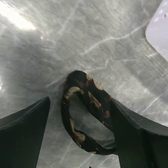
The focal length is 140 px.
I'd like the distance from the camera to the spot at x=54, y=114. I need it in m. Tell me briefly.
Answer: It's about 0.166 metres away.
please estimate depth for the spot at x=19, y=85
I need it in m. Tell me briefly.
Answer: 0.142 metres.
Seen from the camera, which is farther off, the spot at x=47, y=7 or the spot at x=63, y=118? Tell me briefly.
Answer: The spot at x=63, y=118, it's more distant.
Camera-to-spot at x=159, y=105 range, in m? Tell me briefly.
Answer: About 0.239 metres from the camera.
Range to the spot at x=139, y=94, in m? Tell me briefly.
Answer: 0.213 metres.
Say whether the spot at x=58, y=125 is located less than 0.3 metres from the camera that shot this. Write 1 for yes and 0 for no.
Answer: 1
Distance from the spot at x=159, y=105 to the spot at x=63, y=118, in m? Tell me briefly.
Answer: About 0.174 metres apart.
